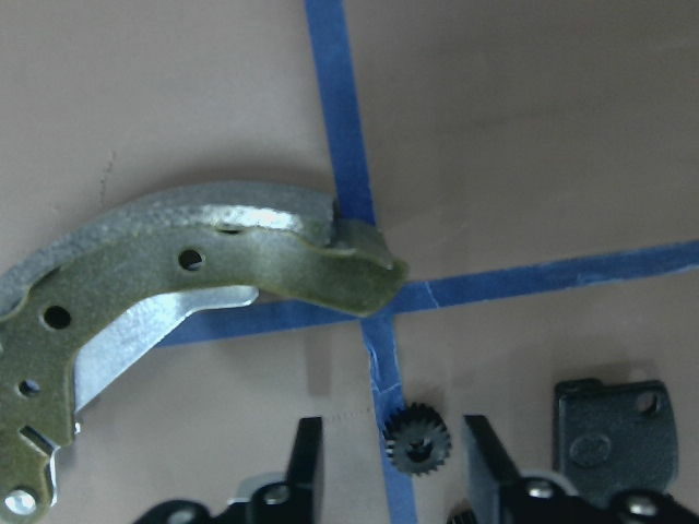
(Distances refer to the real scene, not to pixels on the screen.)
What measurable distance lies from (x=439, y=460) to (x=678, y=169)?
0.384 feet

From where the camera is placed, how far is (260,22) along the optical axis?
0.436ft

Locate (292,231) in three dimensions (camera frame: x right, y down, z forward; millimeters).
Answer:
(-14, -8, 121)

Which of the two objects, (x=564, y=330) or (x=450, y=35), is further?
(x=564, y=330)

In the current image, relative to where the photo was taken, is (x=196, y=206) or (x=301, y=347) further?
(x=301, y=347)

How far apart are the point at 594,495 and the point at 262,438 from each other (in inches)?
4.59

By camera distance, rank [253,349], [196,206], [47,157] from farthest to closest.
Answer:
[253,349]
[47,157]
[196,206]

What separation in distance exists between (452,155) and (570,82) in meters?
0.04

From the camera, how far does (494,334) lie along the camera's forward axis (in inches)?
6.50

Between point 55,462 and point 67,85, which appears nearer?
point 67,85

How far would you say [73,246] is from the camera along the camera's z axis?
0.12m

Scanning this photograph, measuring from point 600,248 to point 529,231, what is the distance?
23 mm

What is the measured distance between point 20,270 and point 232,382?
0.238 feet

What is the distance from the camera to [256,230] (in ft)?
0.42

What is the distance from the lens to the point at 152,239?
0.13 m

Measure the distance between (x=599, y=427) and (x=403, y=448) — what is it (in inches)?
2.53

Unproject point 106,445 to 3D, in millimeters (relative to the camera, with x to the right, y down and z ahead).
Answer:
(-85, 63, 175)

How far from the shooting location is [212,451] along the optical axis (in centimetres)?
17.7

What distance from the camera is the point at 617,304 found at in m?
0.16

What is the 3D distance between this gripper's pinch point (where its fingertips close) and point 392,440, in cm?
1.0

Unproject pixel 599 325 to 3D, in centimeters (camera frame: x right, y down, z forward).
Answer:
(8.0, 2.0, 16.5)

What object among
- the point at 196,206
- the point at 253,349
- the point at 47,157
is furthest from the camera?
the point at 253,349

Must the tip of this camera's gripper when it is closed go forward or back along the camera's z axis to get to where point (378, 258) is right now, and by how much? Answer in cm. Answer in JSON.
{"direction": "back", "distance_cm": 3.6}

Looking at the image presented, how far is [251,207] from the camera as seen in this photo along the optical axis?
0.12 meters

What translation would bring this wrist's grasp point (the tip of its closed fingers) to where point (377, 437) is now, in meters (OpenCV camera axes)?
(-0.004, 0.003, 0.017)

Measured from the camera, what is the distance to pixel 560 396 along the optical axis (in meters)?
0.17

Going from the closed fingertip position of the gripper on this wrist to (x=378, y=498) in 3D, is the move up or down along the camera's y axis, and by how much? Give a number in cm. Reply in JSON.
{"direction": "down", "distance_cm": 2.9}
